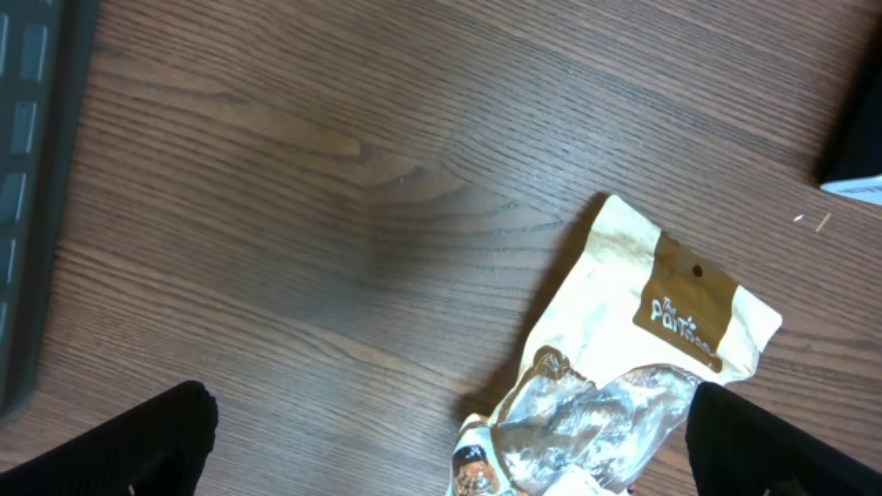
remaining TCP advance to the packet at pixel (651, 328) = 147mm
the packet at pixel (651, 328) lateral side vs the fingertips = right
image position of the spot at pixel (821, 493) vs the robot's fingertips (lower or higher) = lower
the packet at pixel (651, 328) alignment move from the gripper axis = right by 124mm, down by 87mm
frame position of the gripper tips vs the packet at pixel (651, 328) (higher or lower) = lower
